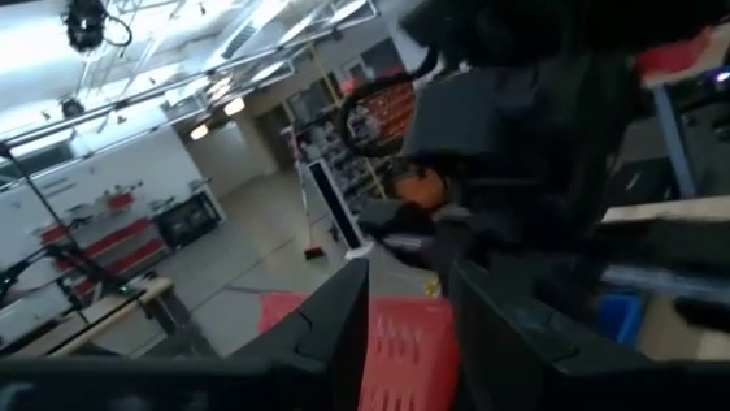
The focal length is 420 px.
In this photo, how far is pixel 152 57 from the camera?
5287mm

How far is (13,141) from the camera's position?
4.699 metres

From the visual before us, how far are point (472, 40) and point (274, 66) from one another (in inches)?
226.28

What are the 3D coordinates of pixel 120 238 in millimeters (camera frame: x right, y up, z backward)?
(-2802, -381, -4869)

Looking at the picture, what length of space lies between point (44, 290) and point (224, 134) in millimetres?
3580

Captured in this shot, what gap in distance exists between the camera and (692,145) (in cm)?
287.6

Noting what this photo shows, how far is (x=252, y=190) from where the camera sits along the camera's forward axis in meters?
5.331

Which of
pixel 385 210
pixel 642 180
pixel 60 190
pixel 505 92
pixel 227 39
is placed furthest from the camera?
pixel 227 39

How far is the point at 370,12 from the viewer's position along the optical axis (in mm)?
5498

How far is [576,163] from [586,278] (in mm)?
46

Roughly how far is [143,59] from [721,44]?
5553 mm

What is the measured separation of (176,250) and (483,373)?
5.514m

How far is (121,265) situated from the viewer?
15.878ft

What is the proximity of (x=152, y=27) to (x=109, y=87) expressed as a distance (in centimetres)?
103.6

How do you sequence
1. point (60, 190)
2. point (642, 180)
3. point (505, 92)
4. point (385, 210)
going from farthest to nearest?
point (60, 190) > point (642, 180) > point (385, 210) > point (505, 92)

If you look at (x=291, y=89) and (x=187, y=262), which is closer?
(x=187, y=262)

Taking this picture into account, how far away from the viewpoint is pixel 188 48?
214.24 inches

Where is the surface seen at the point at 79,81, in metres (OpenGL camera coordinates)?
(-3.312, 1.440, -4.948)

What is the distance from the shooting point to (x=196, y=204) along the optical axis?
5.207m

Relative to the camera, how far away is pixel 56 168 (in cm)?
480.1

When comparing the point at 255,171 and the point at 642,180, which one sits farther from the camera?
the point at 255,171

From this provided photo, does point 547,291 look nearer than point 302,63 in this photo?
Yes

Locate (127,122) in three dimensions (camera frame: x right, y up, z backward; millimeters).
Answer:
(-2910, 1011, -5224)
